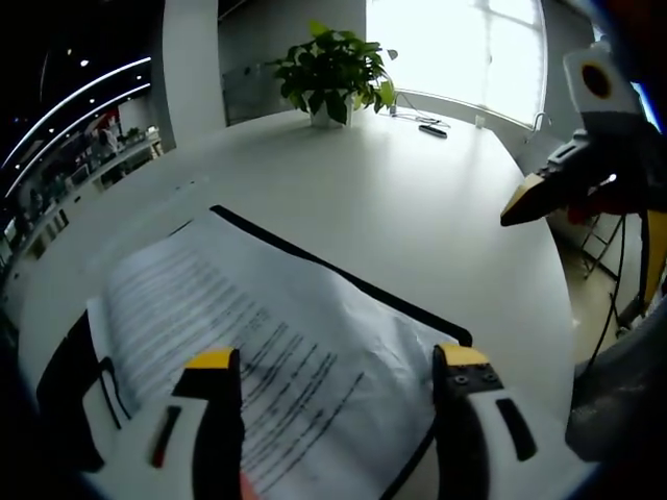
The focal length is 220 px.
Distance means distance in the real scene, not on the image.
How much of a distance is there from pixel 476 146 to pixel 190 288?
826 millimetres

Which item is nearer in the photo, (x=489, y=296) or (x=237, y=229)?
(x=489, y=296)

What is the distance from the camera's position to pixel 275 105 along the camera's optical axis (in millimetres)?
2312

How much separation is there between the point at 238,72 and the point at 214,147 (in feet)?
9.386

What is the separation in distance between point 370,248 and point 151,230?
0.978 feet

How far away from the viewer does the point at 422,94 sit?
5.078ft

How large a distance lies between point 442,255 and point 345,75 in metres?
0.474

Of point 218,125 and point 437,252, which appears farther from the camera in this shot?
point 218,125

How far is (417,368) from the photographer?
0.333 feet

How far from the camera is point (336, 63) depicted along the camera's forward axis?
43.3 centimetres

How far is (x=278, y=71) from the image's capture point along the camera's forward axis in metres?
0.509

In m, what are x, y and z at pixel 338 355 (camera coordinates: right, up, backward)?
(0.001, -0.060, -0.114)

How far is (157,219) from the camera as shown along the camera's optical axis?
0.252 meters

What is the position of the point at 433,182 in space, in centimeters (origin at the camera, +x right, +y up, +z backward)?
(15.2, 10.5, -31.0)

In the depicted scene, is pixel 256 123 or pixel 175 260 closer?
pixel 175 260

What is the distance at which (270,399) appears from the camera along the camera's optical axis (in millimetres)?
95

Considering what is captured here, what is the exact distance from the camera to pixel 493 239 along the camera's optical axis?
0.690 feet

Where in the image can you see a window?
(460, 47)

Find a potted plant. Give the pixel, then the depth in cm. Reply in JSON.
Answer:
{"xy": [330, 74], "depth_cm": 45.4}
